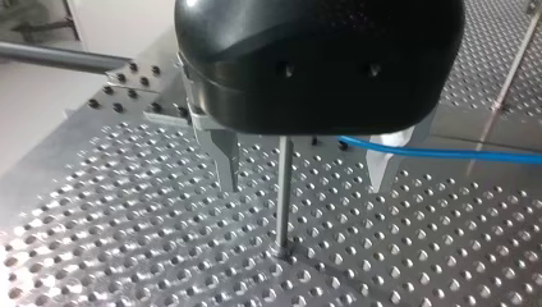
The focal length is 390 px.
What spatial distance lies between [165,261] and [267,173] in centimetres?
11.9

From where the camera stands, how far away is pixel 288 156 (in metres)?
0.228

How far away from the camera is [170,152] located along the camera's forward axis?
36.8 centimetres

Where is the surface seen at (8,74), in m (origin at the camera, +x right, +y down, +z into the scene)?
(-1.276, -0.434, 1.855)

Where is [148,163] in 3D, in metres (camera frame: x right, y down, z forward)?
(-0.116, -0.002, 0.357)

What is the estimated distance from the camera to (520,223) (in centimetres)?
31.3

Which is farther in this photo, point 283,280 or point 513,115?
point 513,115

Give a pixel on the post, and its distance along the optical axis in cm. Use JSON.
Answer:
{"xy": [281, 192], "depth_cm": 24.7}

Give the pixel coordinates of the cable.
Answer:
[440,154]

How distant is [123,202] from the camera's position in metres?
0.318

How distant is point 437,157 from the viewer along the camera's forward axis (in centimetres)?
37.1

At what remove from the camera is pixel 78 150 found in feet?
1.203

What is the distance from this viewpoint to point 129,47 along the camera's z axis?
71.90 inches

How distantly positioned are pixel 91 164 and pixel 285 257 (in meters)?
0.200

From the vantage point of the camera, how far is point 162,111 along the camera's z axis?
0.410 meters

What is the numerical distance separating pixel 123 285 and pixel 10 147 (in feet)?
4.915

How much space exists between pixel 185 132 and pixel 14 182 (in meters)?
0.153

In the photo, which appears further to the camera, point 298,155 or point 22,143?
point 22,143

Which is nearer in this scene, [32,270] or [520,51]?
[32,270]
